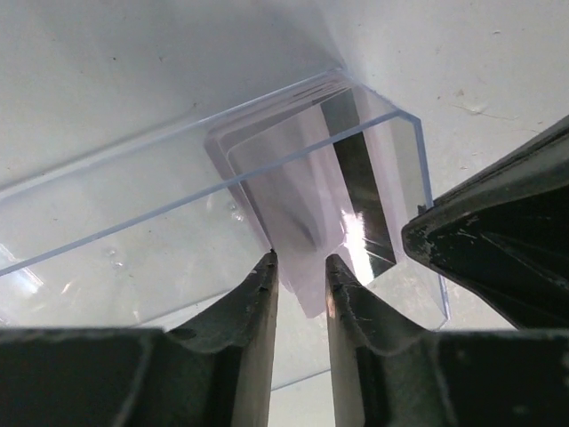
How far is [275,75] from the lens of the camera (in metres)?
0.149

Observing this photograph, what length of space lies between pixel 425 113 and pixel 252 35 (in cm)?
8.1

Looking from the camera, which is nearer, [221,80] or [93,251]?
[221,80]

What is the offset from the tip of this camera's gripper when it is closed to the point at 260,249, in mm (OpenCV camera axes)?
(-19, -1, 43)

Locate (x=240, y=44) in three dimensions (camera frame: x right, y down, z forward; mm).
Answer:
(-16, -62, 141)

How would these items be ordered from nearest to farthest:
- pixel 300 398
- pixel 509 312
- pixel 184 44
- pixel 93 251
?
pixel 509 312 < pixel 184 44 < pixel 93 251 < pixel 300 398

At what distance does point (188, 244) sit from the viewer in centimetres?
18.5

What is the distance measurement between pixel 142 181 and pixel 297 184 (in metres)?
0.071

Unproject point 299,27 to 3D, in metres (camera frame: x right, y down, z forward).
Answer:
(0.006, -0.069, 0.141)

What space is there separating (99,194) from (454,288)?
0.200 m

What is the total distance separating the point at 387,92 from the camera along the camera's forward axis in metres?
0.158

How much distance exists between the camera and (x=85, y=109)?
0.483 feet

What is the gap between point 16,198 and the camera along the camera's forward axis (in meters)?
0.162

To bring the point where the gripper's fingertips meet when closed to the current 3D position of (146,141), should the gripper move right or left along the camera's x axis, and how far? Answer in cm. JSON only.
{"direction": "left", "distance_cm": 6.3}

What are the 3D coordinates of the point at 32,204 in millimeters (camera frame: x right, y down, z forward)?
(-104, -4, 164)

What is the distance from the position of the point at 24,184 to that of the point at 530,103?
22.1 centimetres

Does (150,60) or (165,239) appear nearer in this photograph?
(150,60)

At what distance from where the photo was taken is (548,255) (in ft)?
0.267

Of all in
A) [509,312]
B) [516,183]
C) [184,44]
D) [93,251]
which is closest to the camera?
[516,183]

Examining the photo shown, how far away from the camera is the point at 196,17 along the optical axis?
135 millimetres

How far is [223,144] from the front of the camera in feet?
0.525

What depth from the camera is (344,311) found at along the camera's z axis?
89 mm

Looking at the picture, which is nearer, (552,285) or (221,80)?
(552,285)

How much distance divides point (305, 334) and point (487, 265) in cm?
15.1

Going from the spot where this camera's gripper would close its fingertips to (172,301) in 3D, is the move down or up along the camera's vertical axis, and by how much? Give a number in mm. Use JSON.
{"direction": "down", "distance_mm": 26}

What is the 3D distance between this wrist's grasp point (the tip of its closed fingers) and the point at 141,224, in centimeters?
7.8

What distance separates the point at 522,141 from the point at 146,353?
19.8 cm
